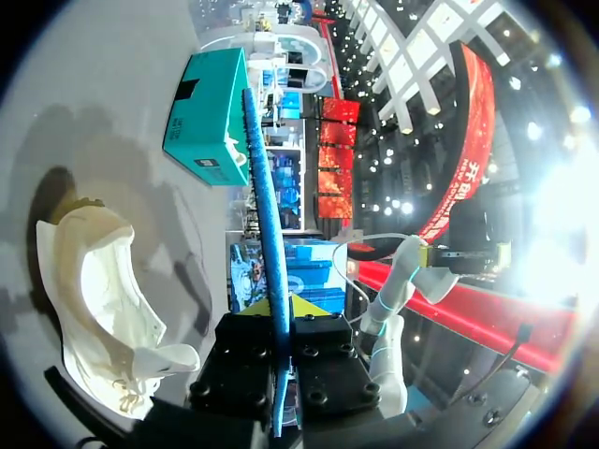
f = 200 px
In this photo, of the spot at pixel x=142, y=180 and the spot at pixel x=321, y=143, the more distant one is the spot at pixel x=321, y=143.
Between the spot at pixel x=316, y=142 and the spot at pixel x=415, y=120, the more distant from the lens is the spot at pixel x=316, y=142.
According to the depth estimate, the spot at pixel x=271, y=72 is 4.7 m from the camera.
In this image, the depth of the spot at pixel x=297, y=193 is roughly 7.1 m.
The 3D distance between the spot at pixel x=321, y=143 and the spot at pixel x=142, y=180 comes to 7.4 m.
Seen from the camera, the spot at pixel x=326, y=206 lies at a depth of 7.3 m.
